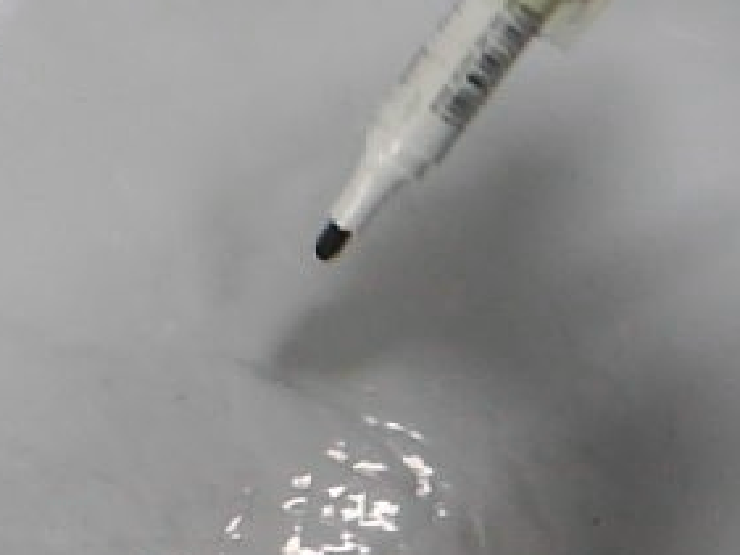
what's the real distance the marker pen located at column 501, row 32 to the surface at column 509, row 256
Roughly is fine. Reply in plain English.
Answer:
The actual distance between the marker pen located at column 501, row 32 and the surface at column 509, row 256 is close to 9 centimetres.
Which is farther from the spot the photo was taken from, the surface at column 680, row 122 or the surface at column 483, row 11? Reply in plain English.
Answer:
In this photo, of the surface at column 680, row 122 and the surface at column 483, row 11, the more distant one is the surface at column 680, row 122.
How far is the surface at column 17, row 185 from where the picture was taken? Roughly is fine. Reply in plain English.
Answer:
The surface at column 17, row 185 lies at roughly 23 centimetres from the camera.
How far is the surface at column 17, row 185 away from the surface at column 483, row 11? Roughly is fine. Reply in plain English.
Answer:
Between the surface at column 17, row 185 and the surface at column 483, row 11, the distance is 9 centimetres.
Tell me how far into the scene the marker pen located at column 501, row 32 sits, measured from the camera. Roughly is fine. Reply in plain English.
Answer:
The marker pen located at column 501, row 32 has a depth from the camera of 22 centimetres.
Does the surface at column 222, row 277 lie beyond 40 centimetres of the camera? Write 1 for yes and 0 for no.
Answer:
0
